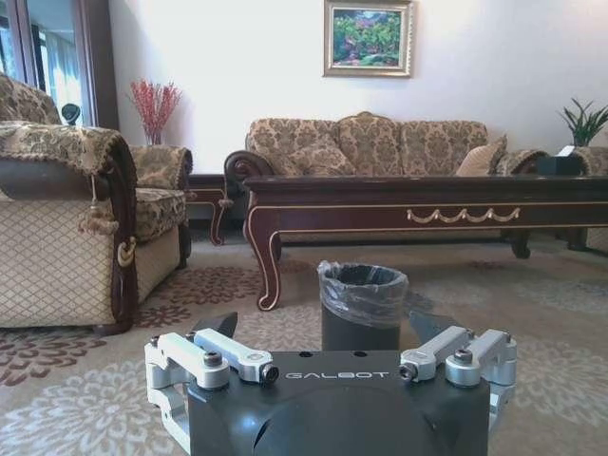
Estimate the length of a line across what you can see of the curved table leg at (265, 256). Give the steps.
Physical size ≈ 37.9 cm
Opposite edges: (258, 211), (274, 307)
Size in the image = √((274 - 258)² + (307 - 211)²) = 97 px
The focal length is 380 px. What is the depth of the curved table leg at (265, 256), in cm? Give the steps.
Distance = focal length × physical size / size in the image = 380 × 37.9 / 97 = 148.5 cm
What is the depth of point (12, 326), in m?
1.182
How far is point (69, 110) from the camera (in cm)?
299.9
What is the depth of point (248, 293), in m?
1.668
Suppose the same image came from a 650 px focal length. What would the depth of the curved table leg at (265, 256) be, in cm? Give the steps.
Distance = focal length × physical size / size in the image = 650 × 37.9 / 97 = 254.0 cm
